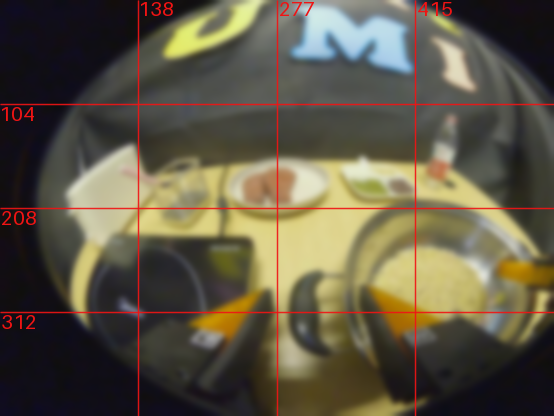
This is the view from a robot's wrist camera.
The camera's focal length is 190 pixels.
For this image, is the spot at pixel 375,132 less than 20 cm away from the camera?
No.
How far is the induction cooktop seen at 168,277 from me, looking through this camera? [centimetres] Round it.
Approx. 18 cm.
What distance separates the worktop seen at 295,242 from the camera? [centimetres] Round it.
Approx. 28 cm.
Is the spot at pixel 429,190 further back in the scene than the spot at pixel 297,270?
Yes.
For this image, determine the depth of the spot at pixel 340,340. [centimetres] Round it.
Approx. 14 cm.
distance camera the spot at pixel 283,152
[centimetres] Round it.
Approx. 53 cm.
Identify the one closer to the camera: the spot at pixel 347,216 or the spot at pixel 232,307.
The spot at pixel 232,307.
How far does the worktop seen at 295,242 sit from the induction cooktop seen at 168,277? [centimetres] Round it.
Approx. 19 cm.
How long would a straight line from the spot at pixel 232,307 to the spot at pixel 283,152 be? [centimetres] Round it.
Approx. 49 cm.
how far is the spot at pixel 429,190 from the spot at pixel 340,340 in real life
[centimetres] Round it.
Approx. 44 cm.
